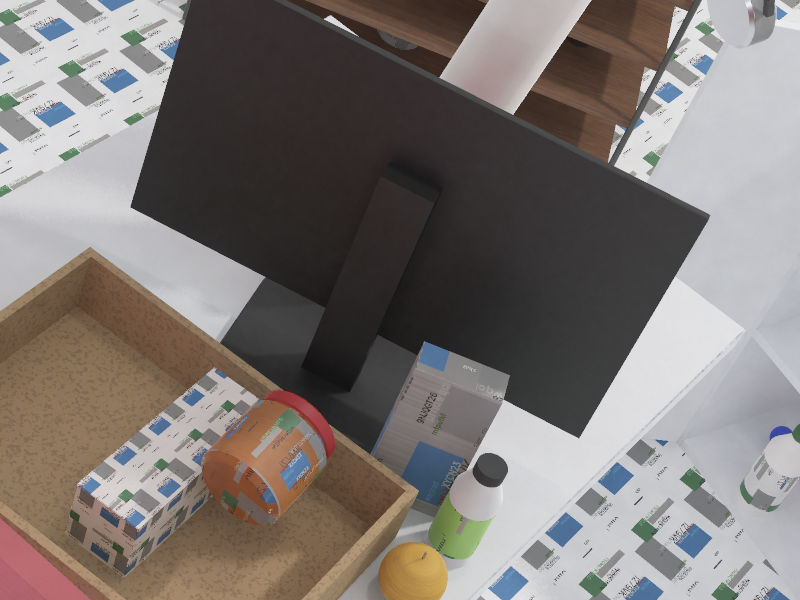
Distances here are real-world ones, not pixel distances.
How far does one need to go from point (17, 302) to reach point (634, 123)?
1.79m

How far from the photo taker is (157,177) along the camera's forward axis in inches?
73.88

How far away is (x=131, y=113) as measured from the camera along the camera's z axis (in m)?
3.22

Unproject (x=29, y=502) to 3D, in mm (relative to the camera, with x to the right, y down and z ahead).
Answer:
(-332, 182, 1721)

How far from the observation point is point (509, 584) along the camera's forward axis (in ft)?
9.11

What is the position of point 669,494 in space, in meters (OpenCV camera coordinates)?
(0.421, 0.304, 3.000)

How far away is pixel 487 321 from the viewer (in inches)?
72.36

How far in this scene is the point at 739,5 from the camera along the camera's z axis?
6.613 ft

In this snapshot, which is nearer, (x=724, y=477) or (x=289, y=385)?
(x=289, y=385)

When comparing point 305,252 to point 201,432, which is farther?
point 305,252

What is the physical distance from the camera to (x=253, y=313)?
195.7 cm

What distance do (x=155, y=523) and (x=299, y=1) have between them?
6.592 ft

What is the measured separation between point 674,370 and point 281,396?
56.9cm

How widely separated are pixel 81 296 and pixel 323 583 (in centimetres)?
41.3

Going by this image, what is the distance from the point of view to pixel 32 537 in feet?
5.28

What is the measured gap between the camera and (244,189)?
184.6 centimetres

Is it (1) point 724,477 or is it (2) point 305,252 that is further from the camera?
(1) point 724,477

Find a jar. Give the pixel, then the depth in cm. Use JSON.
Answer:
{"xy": [268, 457], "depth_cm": 166.5}
